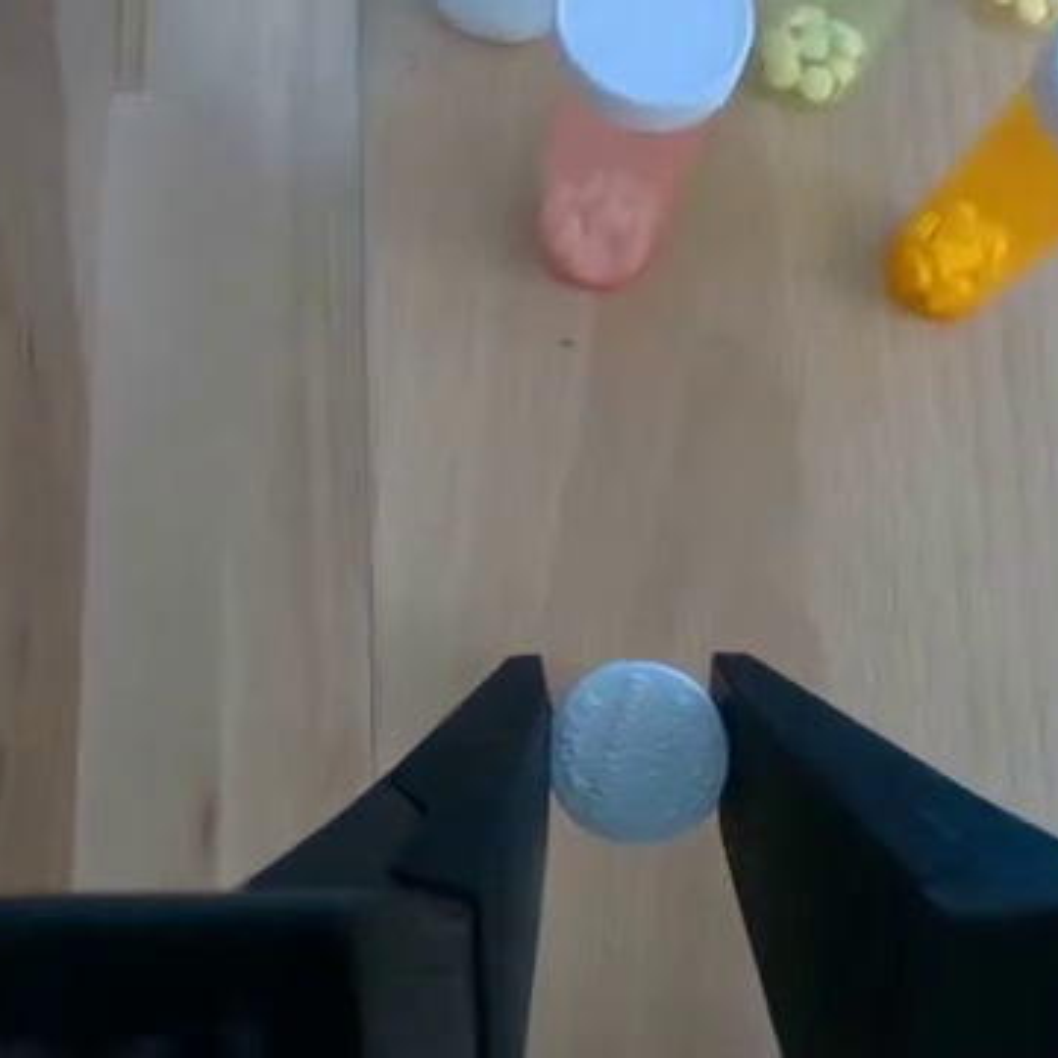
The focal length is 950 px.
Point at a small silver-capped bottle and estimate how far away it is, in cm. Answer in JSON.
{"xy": [642, 753], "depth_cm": 9.7}
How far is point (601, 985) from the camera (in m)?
0.160
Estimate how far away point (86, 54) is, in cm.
33.9
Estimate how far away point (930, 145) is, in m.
0.197
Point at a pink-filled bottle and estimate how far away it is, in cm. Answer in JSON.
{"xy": [627, 133], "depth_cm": 13.1}
